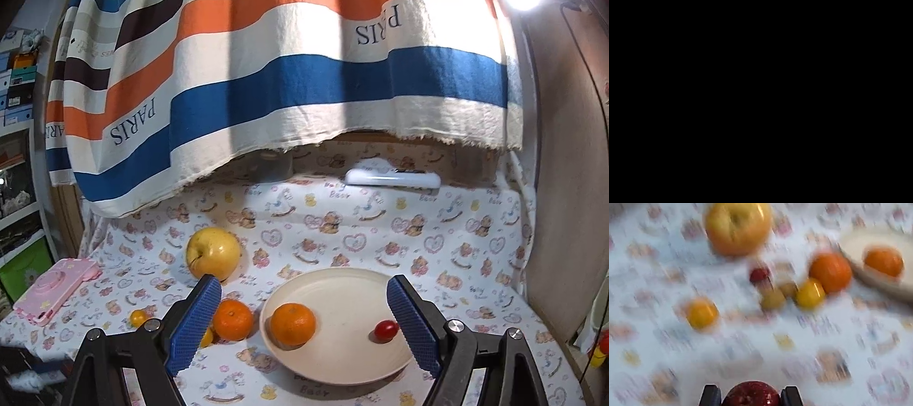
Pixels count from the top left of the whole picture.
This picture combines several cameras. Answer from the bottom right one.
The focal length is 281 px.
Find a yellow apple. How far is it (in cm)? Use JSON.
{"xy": [738, 220], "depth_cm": 32.6}
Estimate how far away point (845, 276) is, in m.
0.27
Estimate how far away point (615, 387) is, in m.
0.20
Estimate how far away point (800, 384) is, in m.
0.20
